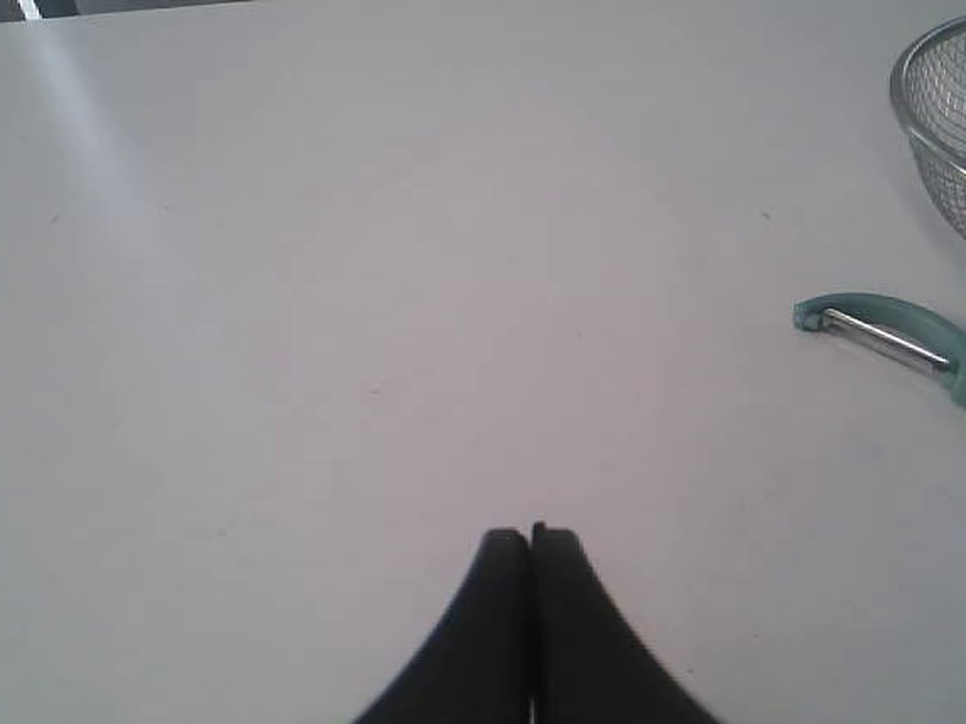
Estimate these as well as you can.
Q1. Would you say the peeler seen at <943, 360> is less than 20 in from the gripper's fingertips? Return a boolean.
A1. true

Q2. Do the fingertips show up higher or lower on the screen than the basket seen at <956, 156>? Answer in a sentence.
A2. The fingertips are lower in the image.

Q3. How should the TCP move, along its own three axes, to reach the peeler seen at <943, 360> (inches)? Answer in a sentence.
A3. In the tool frame, the offset from the fingertips to the peeler seen at <943, 360> is 6.3 in to the right, 1.4 in down and 7.7 in forward.

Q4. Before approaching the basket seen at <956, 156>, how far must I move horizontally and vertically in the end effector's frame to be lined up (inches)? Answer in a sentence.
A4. In the end effector's frame, pointing the fingers straight at the basket seen at <956, 156> calls for a shift of 6.4 in to the right and 1.4 in up.

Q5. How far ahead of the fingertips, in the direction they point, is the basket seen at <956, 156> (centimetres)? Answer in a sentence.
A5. The gripper's remaining advance to be level with the basket seen at <956, 156> is 22.0 cm.

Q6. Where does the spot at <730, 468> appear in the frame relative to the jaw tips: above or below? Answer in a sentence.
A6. In the frame, the spot at <730, 468> is above the jaw tips.

